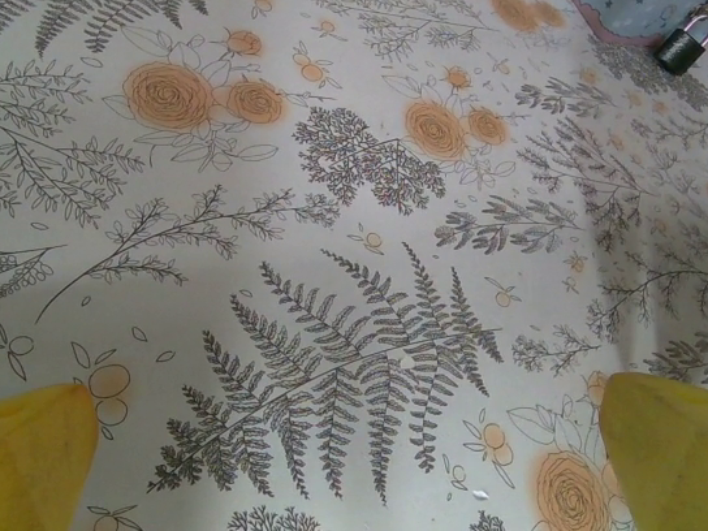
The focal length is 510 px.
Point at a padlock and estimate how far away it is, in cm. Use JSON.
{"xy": [678, 52], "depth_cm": 44.0}
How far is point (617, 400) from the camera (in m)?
0.089
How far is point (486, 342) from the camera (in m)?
0.237
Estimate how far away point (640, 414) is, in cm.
8.2
